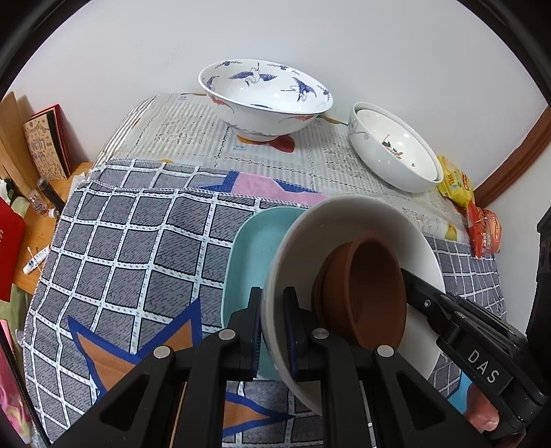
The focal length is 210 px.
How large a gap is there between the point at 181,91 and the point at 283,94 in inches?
7.52

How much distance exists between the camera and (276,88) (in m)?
0.284

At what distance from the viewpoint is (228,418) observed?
12.5cm

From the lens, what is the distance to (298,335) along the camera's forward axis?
0.249 ft

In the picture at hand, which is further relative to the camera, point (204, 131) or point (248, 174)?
point (204, 131)

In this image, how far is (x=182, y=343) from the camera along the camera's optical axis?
0.138m

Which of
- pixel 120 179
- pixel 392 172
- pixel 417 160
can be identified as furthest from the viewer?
pixel 417 160

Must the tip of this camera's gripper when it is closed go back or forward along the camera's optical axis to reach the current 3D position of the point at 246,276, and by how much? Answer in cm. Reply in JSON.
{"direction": "forward", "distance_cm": 4.1}

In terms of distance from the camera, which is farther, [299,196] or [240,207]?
[299,196]

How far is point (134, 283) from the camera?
14.2 centimetres

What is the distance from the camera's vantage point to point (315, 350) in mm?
71

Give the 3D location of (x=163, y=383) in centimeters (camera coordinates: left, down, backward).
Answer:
(3.4, 4.5, -4.9)

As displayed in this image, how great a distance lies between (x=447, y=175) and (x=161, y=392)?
54.9 centimetres

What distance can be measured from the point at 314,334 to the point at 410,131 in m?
0.441

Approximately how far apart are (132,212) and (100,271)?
67 millimetres

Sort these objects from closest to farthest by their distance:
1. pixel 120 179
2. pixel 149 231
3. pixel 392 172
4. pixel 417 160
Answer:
1. pixel 149 231
2. pixel 120 179
3. pixel 392 172
4. pixel 417 160

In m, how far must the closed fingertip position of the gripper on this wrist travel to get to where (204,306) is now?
0.066

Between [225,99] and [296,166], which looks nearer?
[225,99]

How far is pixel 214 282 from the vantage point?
0.173 metres

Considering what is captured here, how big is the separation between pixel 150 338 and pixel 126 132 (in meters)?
0.285

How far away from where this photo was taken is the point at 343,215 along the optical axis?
118 mm

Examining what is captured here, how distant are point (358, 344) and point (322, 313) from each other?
2.3 centimetres

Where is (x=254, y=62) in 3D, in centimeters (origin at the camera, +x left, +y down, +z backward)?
(2.7, -28.3, -25.0)

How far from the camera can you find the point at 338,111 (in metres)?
0.343

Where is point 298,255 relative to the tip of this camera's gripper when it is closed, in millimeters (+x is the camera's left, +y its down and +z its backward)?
(-15, -27, 18)

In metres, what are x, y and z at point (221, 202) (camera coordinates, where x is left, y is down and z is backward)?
(0.049, -0.037, -0.201)

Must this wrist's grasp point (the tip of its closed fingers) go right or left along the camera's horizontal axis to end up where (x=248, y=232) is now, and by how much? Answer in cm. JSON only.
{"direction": "left", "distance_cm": 2.0}
